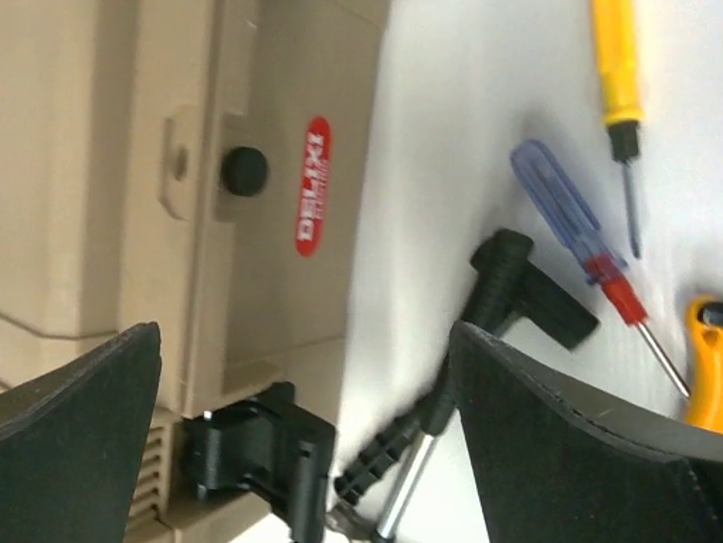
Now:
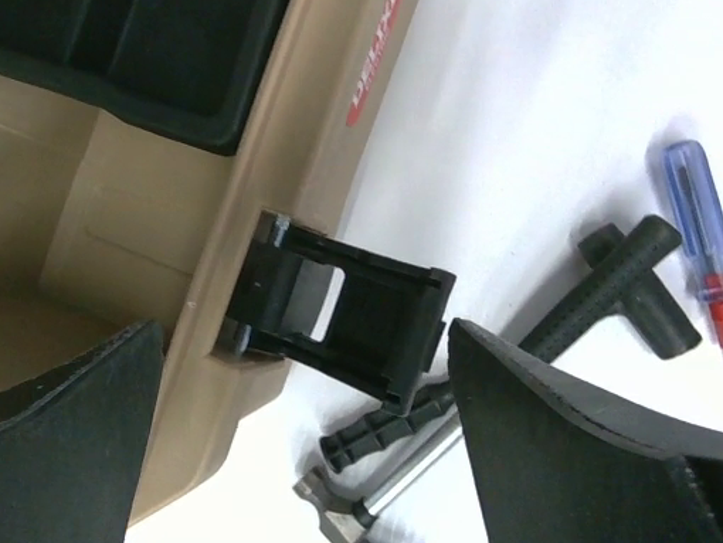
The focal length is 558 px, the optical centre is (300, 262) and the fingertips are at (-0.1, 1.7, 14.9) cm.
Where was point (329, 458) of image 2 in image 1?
[341, 496]
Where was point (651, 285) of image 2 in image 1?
[540, 282]
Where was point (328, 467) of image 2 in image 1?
[344, 502]
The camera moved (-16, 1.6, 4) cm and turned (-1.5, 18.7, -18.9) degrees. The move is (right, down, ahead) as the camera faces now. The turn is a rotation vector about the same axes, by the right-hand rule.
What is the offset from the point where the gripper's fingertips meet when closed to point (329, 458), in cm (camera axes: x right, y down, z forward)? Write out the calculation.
Same point in image 1: (341, 496)
Lens distortion: small
With the camera's turn undone = (341, 496) rotated by (1.5, -18.7, 18.9) degrees = (79, 461)
Parallax in x = 79 - 329 = -250 px
Pixels from centre = 79 - 300 = -221 px
Depth = (focal length * move right - pixels from centre * move ahead) / parallax = (558 * (-16) - (-221) * 4) / (-250) = (-8928 - (-884)) / (-250) = -8044 / (-250) = 32.2 cm
Right of the camera = (x - centre x) * depth / focal length = (329 - 300) * 32.2 / 558 = 1.7 cm
Down from the camera = (y - centre y) * depth / focal length = (458 - 262) * 32.2 / 558 = 11.3 cm
Offset = (right, down, depth) - fingertips = (1.7, 11.3, 32.2) - (-0.1, 1.7, 14.9) = (1.8, 9.6, 17.3) cm
Would closing now pinch that exact spot? no
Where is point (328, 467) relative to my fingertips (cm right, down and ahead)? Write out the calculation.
Same point in image 1: (344, 502)
Lens distortion: small
With the camera's turn undone = (344, 502) rotated by (1.5, -18.7, 18.9) degrees = (80, 467)
Parallax in x = 80 - 328 = -248 px
Pixels from centre = 80 - 300 = -220 px
Depth = (focal length * move right - pixels from centre * move ahead) / parallax = (558 * (-16) - (-220) * 4) / (-248) = (-8928 - (-880)) / (-248) = -8048 / (-248) = 32.5 cm
Right of the camera: about 1.6 cm
Down from the camera: about 12.1 cm
Offset = (right, down, depth) - fingertips = (1.6, 12.1, 32.5) - (-0.1, 1.7, 14.9) = (1.7, 10.4, 17.6) cm
Would closing now pinch that exact spot? no
